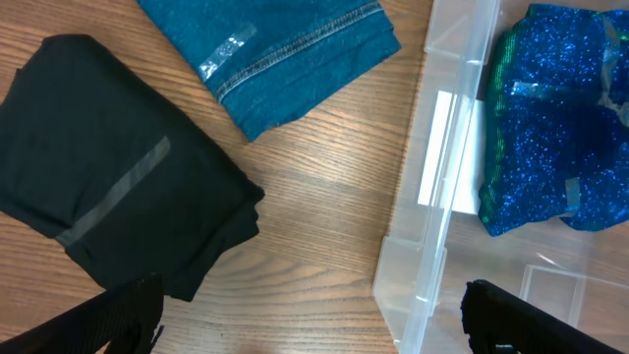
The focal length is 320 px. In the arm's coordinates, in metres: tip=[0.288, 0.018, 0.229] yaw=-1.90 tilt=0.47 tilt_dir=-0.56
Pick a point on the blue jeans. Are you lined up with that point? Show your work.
Blue jeans: pixel (276, 52)
Going straight down, the gripper lands at: (288, 210)
Error right in the image ≈ -0.013 m
Error up in the image ≈ 0.146 m
Image right, in the arm's axes = (cos(yaw), sin(yaw)) = (cos(-1.90), sin(-1.90)) = (-0.323, -0.946)
Image up, in the arm's axes = (-sin(yaw), cos(yaw)) = (0.946, -0.323)
Move = error right × image right + error up × image up = -0.013 × (-0.323, -0.946) + 0.146 × (0.946, -0.323) = (0.142, -0.035) m
New position = tip + move = (0.288, 0.018) + (0.142, -0.035) = (0.430, -0.017) m
Length of the move = √(0.142² + (-0.035)²) = 0.146 m
Lined up (within 0.02 m)? 0.146 ≥ 0.02, so no
